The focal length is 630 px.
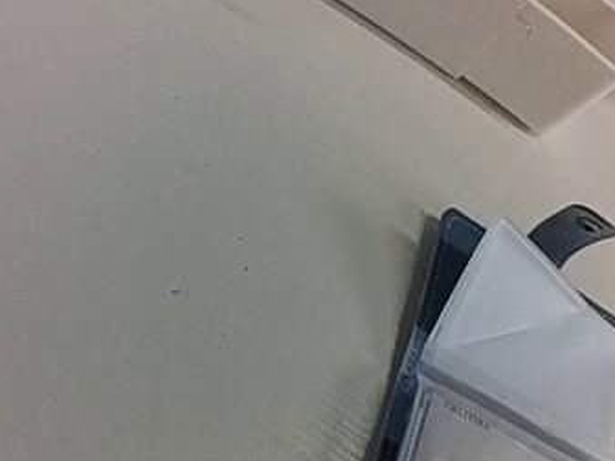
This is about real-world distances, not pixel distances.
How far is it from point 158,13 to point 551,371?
20.9 cm

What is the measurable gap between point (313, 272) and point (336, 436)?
0.055 meters

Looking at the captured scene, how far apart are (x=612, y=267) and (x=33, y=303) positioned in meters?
0.265

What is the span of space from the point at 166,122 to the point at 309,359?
0.315 ft

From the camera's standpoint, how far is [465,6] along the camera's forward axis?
0.284 m

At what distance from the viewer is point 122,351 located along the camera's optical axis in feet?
0.537

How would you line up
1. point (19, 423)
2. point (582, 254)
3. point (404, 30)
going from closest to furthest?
1. point (19, 423)
2. point (582, 254)
3. point (404, 30)

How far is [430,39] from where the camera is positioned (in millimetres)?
303

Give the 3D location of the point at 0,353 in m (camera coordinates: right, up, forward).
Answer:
(-0.080, -0.031, 0.148)

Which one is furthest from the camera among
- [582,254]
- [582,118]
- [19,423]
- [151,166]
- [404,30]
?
[582,118]

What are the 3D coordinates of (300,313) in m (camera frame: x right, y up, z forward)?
(-0.002, -0.026, 0.196)

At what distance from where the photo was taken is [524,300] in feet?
0.717

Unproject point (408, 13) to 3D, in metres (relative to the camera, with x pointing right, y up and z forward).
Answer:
(0.050, 0.108, 0.298)

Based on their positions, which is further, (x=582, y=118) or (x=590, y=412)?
(x=582, y=118)

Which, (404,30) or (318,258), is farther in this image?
(404,30)

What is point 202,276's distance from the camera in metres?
0.188

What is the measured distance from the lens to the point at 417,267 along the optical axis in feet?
0.752

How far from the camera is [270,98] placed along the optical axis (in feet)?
0.804

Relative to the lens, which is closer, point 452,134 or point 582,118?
point 452,134

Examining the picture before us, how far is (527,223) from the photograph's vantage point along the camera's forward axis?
27.7cm

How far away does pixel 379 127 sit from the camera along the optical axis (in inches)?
10.41

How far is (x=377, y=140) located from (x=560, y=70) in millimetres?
107

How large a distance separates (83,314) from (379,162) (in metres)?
0.136
